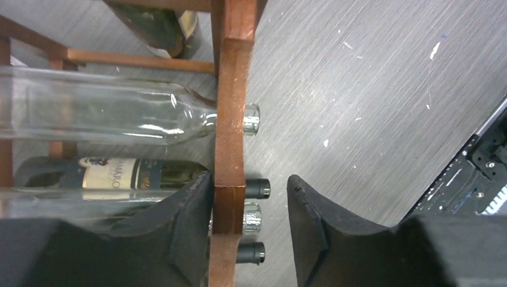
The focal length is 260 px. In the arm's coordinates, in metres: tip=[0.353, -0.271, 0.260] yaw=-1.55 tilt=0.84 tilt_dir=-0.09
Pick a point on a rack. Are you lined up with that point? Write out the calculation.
Rack: pixel (237, 14)
Going straight down, the gripper lands at: (249, 176)
Offset right in the picture ≈ -0.008 m
Offset up in the picture ≈ 0.079 m
Picture right, in the arm's axes = (cos(yaw), sin(yaw)) = (cos(-1.55), sin(-1.55)) = (0.021, -1.000)
Picture up, in the arm's axes = (-sin(yaw), cos(yaw)) = (1.000, 0.021)
Move = offset right * picture right + offset up * picture up = -0.008 * (0.021, -1.000) + 0.079 * (1.000, 0.021) = (0.079, 0.010) m
Goal = tip + move = (0.353, -0.271) + (0.079, 0.010) = (0.432, -0.261) m
Length of the move = sqrt(0.079^2 + 0.010^2) = 0.080 m
Lined up (within 0.02 m)? 0.080 >= 0.02, so no
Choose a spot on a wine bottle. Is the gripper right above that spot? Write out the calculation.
Wine bottle: pixel (120, 174)
Going straight down, the gripper lands at: (249, 176)
Offset right in the picture ≈ -0.128 m
Offset up in the picture ≈ -0.021 m
Picture right, in the arm's axes = (cos(yaw), sin(yaw)) = (cos(-1.55), sin(-1.55)) = (0.021, -1.000)
Picture up, in the arm's axes = (-sin(yaw), cos(yaw)) = (1.000, 0.021)
Move = offset right * picture right + offset up * picture up = -0.128 * (0.021, -1.000) + (-0.021) * (1.000, 0.021) = (-0.024, 0.128) m
Goal = tip + move = (0.353, -0.271) + (-0.024, 0.128) = (0.329, -0.143) m
Length of the move = sqrt((-0.024)^2 + 0.128^2) = 0.130 m
Lined up (within 0.02 m)? 0.130 >= 0.02, so no
